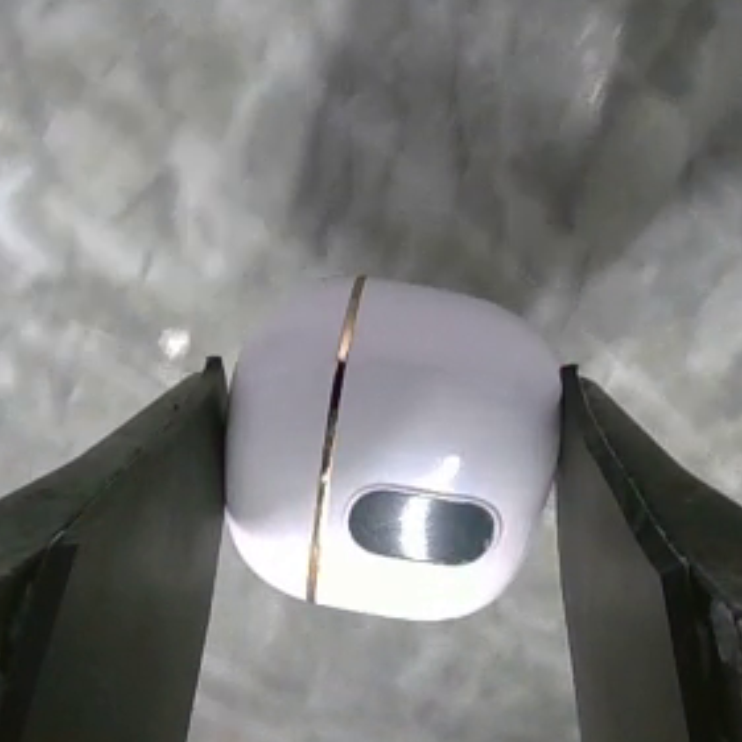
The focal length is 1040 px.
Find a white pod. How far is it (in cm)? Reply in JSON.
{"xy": [392, 458], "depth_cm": 12.4}
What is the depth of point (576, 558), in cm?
11.3
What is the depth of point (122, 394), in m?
0.20
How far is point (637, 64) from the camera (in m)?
0.13
